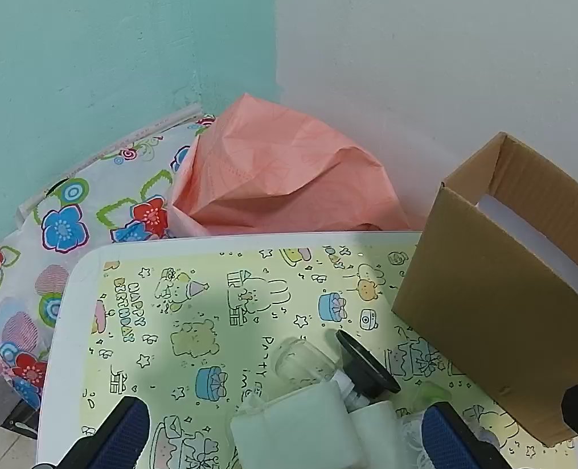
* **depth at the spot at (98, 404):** 9.6 in
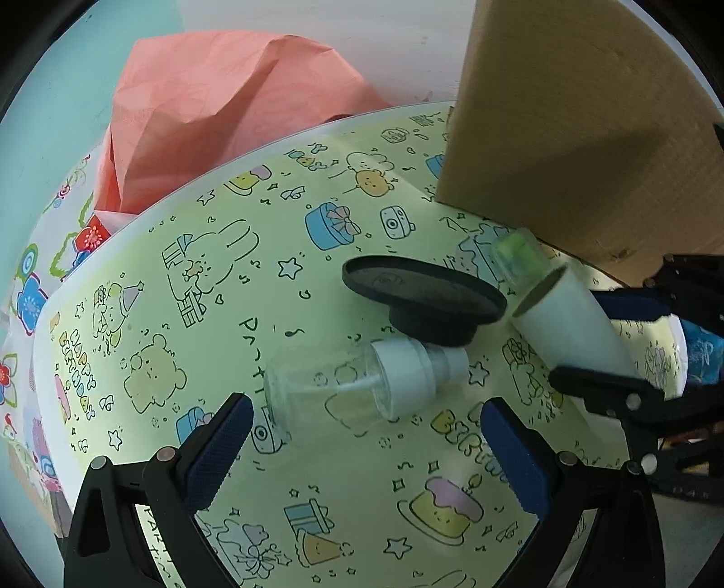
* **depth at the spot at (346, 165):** 6.3 in
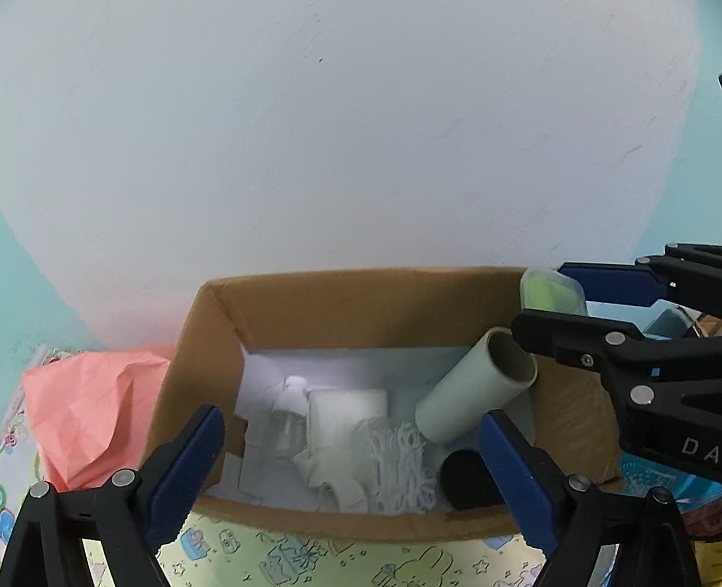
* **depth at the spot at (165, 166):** 8.6 in
